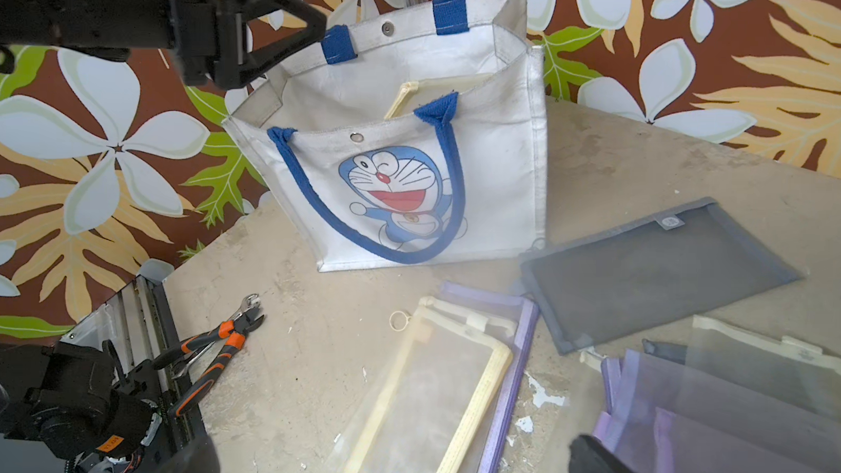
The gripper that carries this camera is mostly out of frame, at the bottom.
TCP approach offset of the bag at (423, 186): 305 millimeters
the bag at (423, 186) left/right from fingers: right by 31 millimeters
